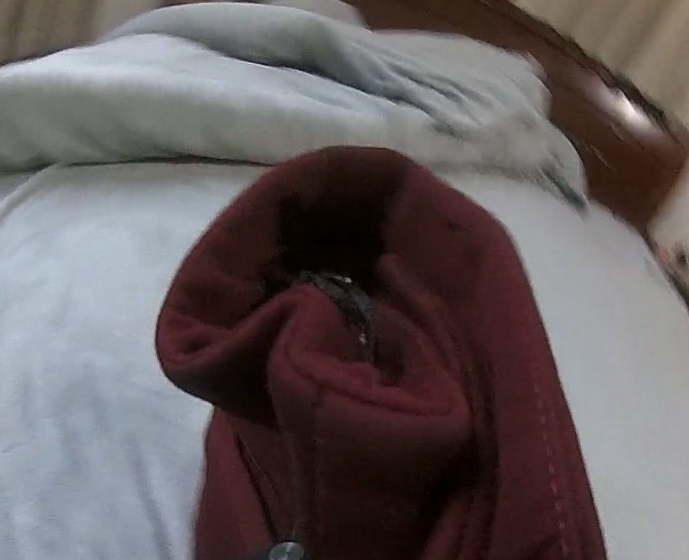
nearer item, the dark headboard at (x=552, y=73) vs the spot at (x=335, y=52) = the spot at (x=335, y=52)
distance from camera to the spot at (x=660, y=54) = 135.8 cm
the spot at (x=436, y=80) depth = 98.7 cm
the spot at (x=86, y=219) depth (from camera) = 37.7 cm
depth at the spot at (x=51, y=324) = 26.8 cm
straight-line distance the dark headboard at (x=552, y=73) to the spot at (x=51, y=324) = 179.2 cm
